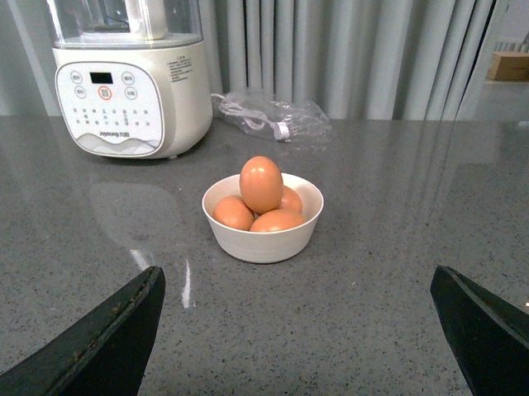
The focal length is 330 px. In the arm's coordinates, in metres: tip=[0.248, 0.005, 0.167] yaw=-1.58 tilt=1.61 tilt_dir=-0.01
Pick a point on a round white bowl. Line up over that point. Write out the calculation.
Round white bowl: pixel (263, 242)
Where the gripper would land: below the picture
Gap right in the picture ~ -0.014 m
Gap up in the picture ~ 0.158 m
Picture right, in the arm's axes = (cos(yaw), sin(yaw)) = (cos(-1.58), sin(-1.58)) = (-0.009, -1.000)
Picture up, in the arm's axes = (-sin(yaw), cos(yaw)) = (1.000, -0.009)
Move = gap right * picture right + gap up * picture up = -0.014 * (-0.009, -1.000) + 0.158 * (1.000, -0.009) = (0.158, 0.013) m
Target = tip + move = (0.248, 0.005) + (0.158, 0.013) = (0.406, 0.018) m
Length of the move = sqrt(0.158**2 + 0.013**2) = 0.159 m
Lined up already (within 0.02 m)? 0.159 >= 0.02, so no
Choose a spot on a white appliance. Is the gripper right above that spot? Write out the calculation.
White appliance: pixel (125, 91)
Where the gripper would land: below the picture
Gap right in the picture ~ -0.197 m
Gap up in the picture ~ 0.374 m
Picture right, in the arm's axes = (cos(yaw), sin(yaw)) = (cos(-1.58), sin(-1.58)) = (-0.009, -1.000)
Picture up, in the arm's axes = (-sin(yaw), cos(yaw)) = (1.000, -0.009)
Move = gap right * picture right + gap up * picture up = -0.197 * (-0.009, -1.000) + 0.374 * (1.000, -0.009) = (0.376, 0.194) m
Target = tip + move = (0.248, 0.005) + (0.376, 0.194) = (0.624, 0.199) m
Length of the move = sqrt(0.376**2 + 0.194**2) = 0.423 m
Lined up (within 0.02 m)? 0.423 >= 0.02, so no
